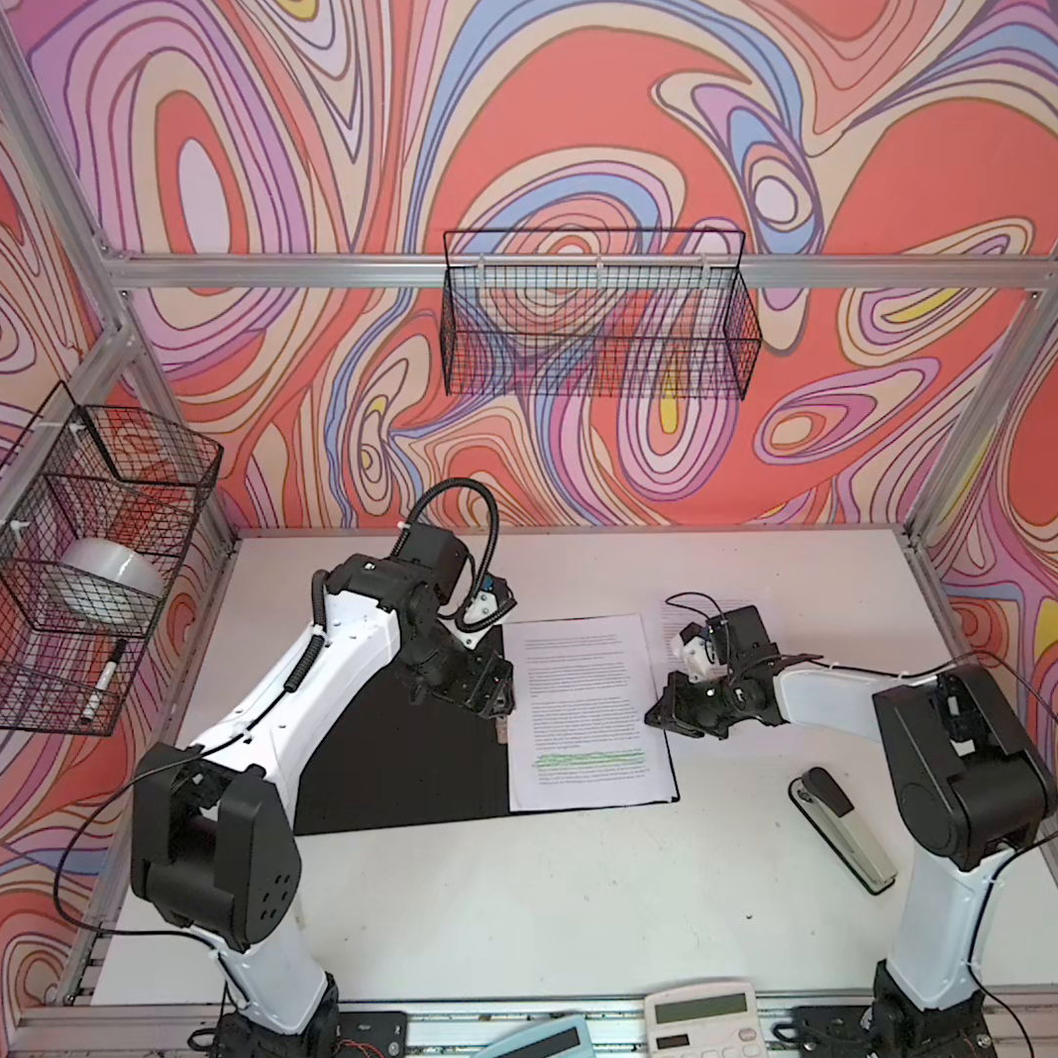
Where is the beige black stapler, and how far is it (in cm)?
(815, 789), 89.7 cm
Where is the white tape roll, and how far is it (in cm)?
(145, 573), 75.5 cm
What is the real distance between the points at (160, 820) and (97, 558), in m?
0.408
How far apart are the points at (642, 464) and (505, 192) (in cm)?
46.0
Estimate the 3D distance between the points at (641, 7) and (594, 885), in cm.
96.2
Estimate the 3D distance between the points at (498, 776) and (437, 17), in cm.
85.8
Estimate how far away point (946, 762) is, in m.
0.533
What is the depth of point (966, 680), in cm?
56.6
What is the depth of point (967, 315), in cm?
99.7
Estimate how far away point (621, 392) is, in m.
1.095
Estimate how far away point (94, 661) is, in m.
0.760
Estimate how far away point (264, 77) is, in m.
0.789
